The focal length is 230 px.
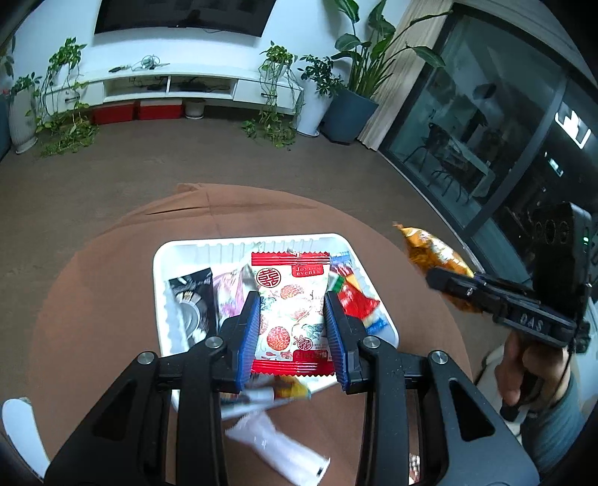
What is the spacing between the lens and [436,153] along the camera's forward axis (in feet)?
7.396

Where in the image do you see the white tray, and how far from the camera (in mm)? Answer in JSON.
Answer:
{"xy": [239, 244], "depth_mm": 310}

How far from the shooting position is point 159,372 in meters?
0.064

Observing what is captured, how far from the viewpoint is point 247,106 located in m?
1.799

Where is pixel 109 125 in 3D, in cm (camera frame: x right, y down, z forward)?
(-139.1, -87.2, 119.7)

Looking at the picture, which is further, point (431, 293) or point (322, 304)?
point (431, 293)

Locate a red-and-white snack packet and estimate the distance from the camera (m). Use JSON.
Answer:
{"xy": [292, 310], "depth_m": 0.119}

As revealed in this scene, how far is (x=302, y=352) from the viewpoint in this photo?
4.19 inches

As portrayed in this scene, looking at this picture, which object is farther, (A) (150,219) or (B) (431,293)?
(B) (431,293)

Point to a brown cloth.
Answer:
(93, 291)

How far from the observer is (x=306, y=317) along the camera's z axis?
116 millimetres

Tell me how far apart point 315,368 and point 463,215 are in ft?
9.152

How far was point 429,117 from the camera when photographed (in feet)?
7.038

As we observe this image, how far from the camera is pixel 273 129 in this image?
67.32 inches

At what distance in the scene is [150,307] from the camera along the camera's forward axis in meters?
0.246

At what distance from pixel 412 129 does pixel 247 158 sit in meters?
2.148

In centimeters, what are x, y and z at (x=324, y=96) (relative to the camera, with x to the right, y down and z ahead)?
(29.2, -124.8, 173.1)

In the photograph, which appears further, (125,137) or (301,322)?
(125,137)

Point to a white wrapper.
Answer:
[276, 444]

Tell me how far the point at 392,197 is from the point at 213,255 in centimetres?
189.0

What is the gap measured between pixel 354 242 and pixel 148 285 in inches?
15.14
